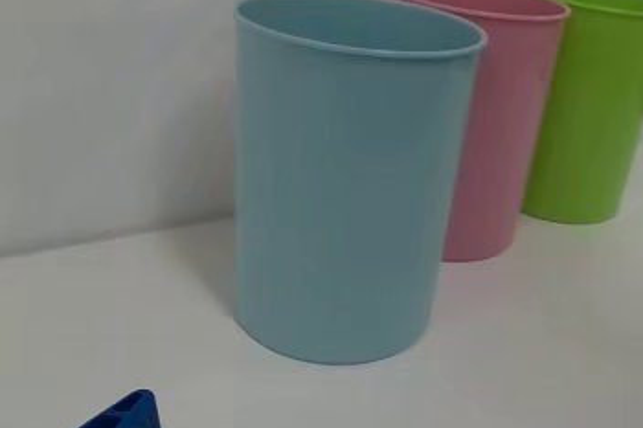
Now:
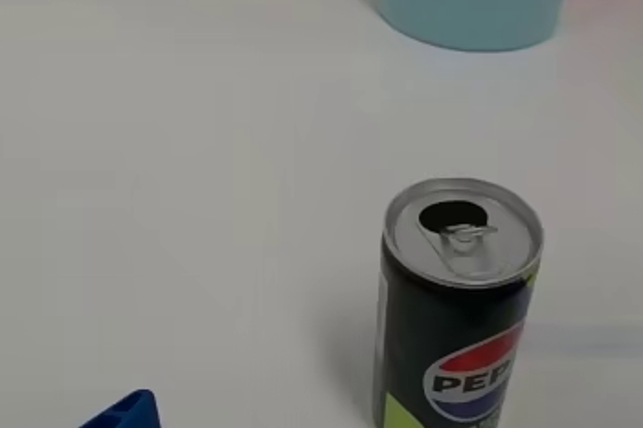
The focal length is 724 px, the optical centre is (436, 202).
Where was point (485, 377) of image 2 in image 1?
out of view
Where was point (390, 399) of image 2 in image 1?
out of view
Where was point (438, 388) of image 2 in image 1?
out of view
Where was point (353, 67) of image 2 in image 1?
[208, 401]
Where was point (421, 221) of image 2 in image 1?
out of view
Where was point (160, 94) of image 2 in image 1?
out of view
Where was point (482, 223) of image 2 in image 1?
out of view
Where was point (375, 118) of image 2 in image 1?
out of view
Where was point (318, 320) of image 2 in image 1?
out of view
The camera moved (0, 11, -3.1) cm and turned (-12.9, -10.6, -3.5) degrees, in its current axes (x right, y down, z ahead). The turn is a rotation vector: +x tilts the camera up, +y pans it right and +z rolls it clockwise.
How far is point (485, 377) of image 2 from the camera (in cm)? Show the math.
Same point in image 1: out of view, so can't triangulate
Estimated depth ≈ 25.0 cm
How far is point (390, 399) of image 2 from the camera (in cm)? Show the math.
Same point in image 1: out of view, so can't triangulate
Estimated depth ≈ 26.6 cm
